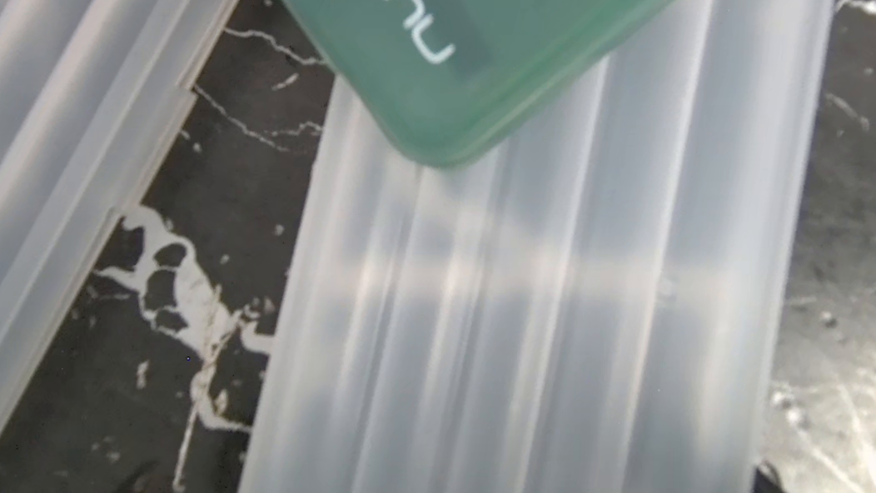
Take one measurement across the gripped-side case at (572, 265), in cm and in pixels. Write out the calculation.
True size ~ 8.5 cm
Endpoints: (303, 223), (781, 298)
Size in the image = sqrt((781 - 303)**2 + (298 - 223)**2) = 484 px
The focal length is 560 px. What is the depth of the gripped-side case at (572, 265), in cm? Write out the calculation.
Distance = focal length * true size / size in the image = 560 * 8.5 / 484 = 9.8 cm
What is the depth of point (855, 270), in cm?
9.6
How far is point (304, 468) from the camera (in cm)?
9.9
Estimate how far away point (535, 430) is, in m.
0.10
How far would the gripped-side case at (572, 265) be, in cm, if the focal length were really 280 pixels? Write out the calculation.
Distance = focal length * true size / size in the image = 280 * 8.5 / 484 = 4.9 cm
